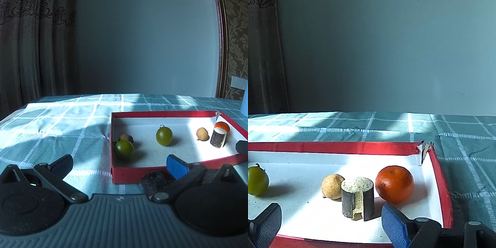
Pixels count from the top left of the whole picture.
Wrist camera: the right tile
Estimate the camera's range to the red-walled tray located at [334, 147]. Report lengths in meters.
about 0.34 meters
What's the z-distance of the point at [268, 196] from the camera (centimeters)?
about 26 centimeters
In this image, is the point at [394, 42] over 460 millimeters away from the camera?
yes
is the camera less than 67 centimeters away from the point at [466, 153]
yes
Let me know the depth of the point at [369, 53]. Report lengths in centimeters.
about 112 centimeters
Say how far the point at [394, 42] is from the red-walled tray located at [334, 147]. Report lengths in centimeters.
about 85 centimeters
